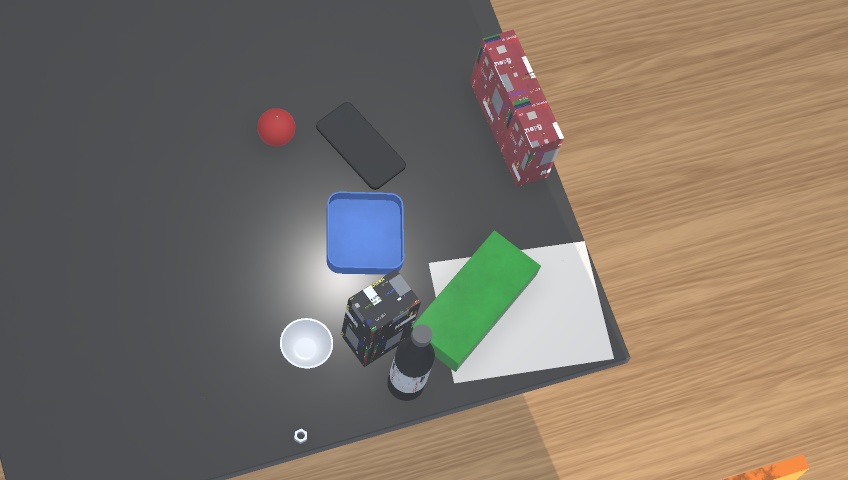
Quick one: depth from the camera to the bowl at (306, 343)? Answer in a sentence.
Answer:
Looking through the camera, the bowl at (306, 343) is about 2.80 m away.
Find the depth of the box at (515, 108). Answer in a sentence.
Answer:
The range from the camera to the box at (515, 108) is 2.85 m.
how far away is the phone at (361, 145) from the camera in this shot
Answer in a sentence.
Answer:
The photo places the phone at (361, 145) at a depth of 2.95 m.
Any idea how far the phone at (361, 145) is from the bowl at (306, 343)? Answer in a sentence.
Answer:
The distance of the phone at (361, 145) from the bowl at (306, 343) is about 0.37 m.
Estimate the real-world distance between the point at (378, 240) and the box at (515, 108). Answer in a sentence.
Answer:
The real-world distance between the point at (378, 240) and the box at (515, 108) is approximately 0.31 m.
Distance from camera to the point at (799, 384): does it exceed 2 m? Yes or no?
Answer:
Yes.
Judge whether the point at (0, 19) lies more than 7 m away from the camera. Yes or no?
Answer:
No.
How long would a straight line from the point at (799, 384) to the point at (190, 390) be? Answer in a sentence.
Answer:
The straight-line distance between the point at (799, 384) and the point at (190, 390) is 1.41 m.
